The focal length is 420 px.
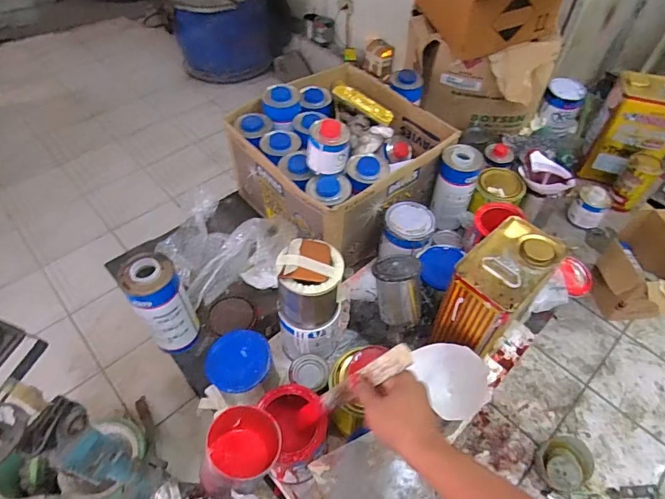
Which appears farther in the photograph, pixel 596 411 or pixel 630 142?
pixel 596 411

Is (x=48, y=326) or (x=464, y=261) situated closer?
(x=464, y=261)

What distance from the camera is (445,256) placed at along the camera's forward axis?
2.625ft

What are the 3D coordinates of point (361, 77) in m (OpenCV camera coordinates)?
(0.073, -0.423, 1.028)

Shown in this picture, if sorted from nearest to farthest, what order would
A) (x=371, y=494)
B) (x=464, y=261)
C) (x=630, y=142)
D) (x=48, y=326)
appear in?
(x=371, y=494) → (x=464, y=261) → (x=630, y=142) → (x=48, y=326)

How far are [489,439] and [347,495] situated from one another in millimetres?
1035

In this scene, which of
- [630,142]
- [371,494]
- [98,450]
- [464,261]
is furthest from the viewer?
[630,142]

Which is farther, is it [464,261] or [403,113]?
[403,113]

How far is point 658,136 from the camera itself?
95.9 centimetres

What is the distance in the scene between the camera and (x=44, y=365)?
1.642m

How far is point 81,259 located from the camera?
6.499 ft

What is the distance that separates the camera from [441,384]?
2.229ft

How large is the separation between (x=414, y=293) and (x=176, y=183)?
6.214 ft

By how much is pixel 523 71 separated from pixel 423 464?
942 mm

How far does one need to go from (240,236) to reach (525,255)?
0.511 meters

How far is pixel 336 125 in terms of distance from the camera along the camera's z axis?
0.750 m

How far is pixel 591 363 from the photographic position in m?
1.555

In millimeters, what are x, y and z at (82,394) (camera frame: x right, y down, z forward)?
(-893, 518, 1524)

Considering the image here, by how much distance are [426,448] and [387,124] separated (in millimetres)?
753

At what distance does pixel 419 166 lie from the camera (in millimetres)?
851

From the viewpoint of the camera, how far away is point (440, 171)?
890mm

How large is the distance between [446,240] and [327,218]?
0.296m

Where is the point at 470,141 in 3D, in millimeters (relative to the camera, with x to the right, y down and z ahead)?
(398, -311, 1188)
